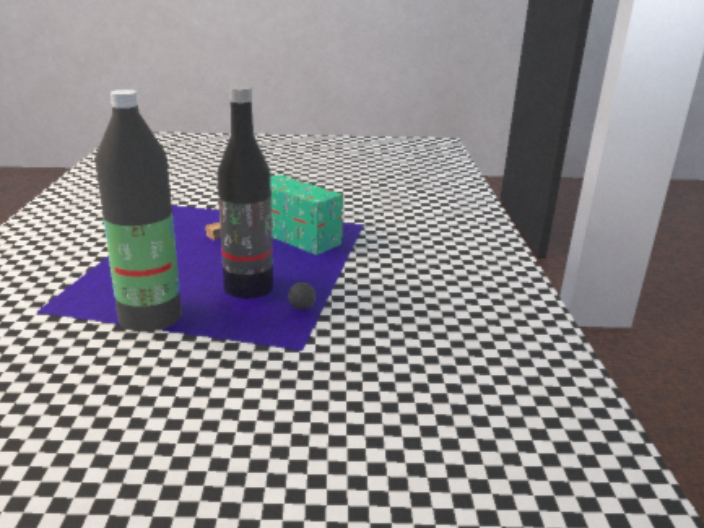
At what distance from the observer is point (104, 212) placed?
81.2cm

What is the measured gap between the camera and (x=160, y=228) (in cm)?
82.6

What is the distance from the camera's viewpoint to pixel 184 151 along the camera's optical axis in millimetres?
1667

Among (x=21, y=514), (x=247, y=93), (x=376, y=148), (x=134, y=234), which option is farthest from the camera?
(x=376, y=148)

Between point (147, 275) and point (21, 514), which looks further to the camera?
point (147, 275)

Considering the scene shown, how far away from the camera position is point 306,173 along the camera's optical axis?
1.535 m

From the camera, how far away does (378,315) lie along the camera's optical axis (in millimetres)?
938

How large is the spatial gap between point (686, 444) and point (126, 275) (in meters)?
1.601

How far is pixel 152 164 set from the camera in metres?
0.788

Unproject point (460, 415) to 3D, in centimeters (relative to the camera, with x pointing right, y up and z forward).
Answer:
(12.2, -17.1, 74.1)

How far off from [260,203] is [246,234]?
0.161 ft

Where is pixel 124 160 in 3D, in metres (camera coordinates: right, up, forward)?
(-0.274, 0.125, 0.773)

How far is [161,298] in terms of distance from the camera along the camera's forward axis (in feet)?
2.829

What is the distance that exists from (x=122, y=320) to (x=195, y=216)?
0.420 meters

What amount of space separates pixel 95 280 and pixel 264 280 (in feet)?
0.898

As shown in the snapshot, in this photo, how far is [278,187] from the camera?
1.141 m

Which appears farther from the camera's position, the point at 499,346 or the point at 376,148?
the point at 376,148
